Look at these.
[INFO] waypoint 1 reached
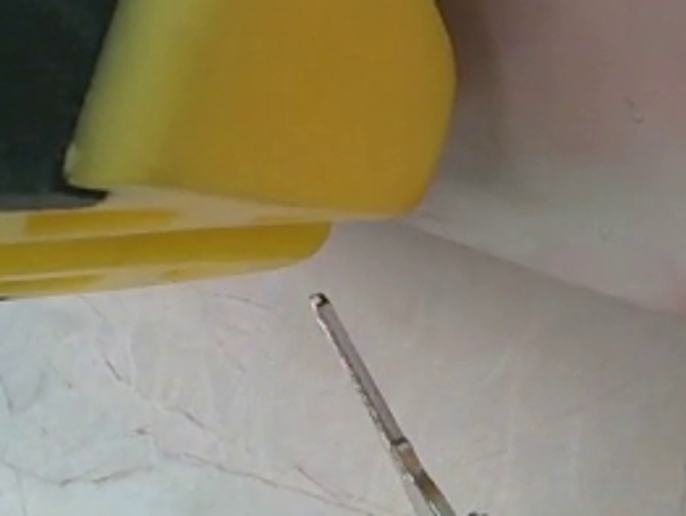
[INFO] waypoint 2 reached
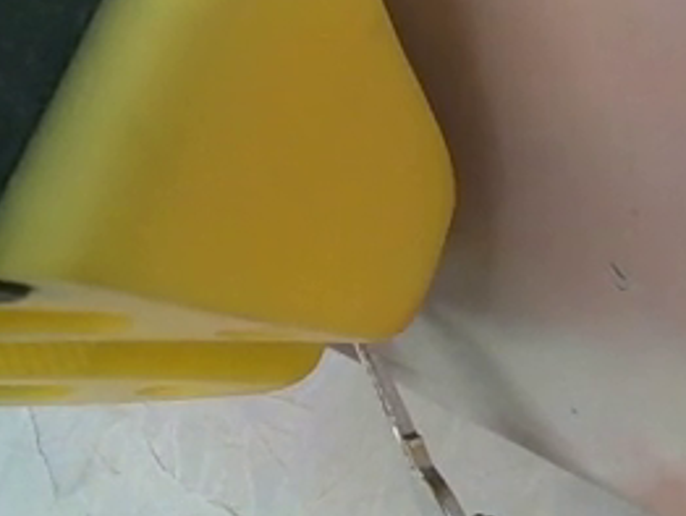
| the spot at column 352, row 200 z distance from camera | 0.069 m |
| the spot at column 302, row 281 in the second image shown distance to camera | 0.066 m |
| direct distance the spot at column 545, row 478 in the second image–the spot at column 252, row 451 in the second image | 0.066 m |
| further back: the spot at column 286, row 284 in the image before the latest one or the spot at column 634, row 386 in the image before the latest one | the spot at column 286, row 284 in the image before the latest one |
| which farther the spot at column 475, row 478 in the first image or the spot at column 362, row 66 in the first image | the spot at column 475, row 478 in the first image |
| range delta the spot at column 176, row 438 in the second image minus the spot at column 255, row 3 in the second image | 0.175 m |
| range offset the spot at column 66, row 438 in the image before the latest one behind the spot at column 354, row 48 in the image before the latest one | 0.144 m |
